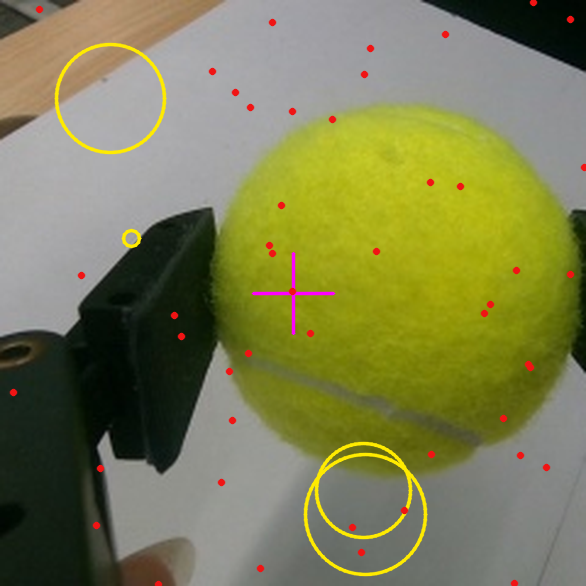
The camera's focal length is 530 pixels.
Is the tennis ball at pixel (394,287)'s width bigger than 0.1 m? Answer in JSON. {"value": false}
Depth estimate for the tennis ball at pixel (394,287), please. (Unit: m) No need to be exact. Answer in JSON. {"value_m": 0.08}
